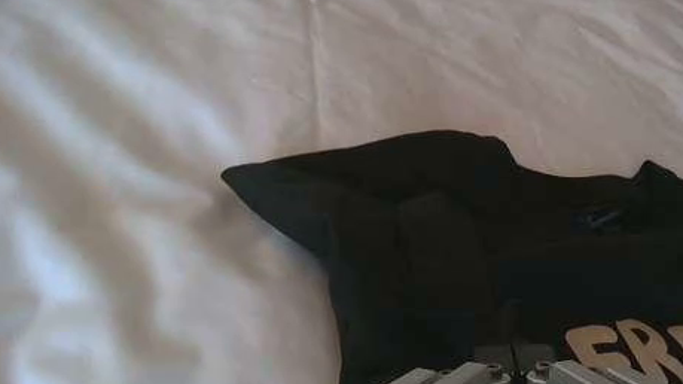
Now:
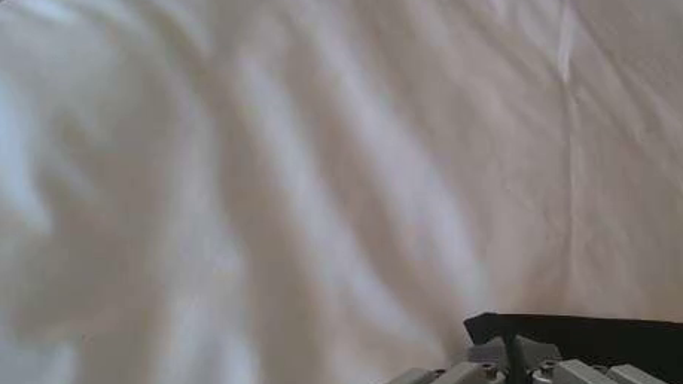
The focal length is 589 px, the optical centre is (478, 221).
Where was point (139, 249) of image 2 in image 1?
out of view
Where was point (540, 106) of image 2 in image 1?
[282, 21]
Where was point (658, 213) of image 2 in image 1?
[408, 70]
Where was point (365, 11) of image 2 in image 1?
out of view
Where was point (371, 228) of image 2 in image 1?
[133, 137]
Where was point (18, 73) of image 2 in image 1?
out of view
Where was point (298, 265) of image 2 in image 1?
[69, 172]
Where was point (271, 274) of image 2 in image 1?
[45, 181]
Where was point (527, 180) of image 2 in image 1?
[272, 74]
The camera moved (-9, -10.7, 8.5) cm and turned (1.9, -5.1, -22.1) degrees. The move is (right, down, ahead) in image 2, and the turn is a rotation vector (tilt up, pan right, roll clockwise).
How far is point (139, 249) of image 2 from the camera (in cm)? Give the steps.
In image 1: out of view, so can't triangulate
Depth ≈ 20.7 cm
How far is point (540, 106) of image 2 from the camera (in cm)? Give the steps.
In image 1: (282, 21)
Lens distortion: small
With the camera's turn undone = (282, 21) rotated by (-1.9, 5.1, 22.1) degrees = (422, -1)
Shift in x = 422 - 540 = -118 px
Pixels from centre = 422 - 478 = -56 px
Depth = (focal length · move right - pixels from centre · move ahead) / shift = (589 · (-9) - (-56) · 8.5) / (-118) = (-5301 - (-476)) / (-118) = -4825 / (-118) = 40.9 cm
